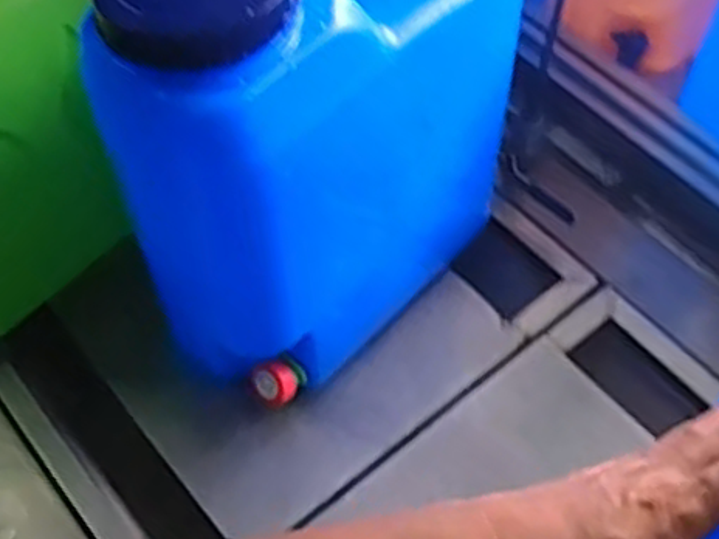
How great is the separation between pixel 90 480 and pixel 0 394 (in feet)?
0.428

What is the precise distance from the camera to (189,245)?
0.714 metres

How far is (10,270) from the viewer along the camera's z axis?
882 mm

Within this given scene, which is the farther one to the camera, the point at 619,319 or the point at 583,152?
the point at 583,152

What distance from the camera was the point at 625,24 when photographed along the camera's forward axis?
42.94 inches

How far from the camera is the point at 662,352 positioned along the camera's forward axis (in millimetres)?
931

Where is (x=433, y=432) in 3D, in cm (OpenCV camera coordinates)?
(6.9, 15.2, 88.1)

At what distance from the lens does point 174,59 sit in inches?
21.22

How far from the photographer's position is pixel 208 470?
2.902ft

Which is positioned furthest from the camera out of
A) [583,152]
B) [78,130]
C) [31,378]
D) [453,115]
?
[583,152]

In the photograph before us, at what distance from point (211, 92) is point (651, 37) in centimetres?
69.1

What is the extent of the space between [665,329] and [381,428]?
0.305m

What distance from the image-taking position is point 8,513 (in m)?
0.861

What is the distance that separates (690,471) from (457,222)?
1.651 feet

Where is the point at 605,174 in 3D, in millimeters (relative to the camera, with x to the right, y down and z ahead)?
(270, -105, 1038)

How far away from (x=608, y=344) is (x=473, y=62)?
35.1 centimetres

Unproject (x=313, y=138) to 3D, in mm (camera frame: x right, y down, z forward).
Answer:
(-29, -84, 606)

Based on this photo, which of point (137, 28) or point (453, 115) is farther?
point (453, 115)

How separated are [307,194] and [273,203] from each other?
0.078 ft

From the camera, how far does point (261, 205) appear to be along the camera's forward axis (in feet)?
2.045

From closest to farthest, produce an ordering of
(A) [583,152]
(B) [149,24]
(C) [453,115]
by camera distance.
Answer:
(B) [149,24]
(C) [453,115]
(A) [583,152]

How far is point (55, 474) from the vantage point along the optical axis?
89.1 cm
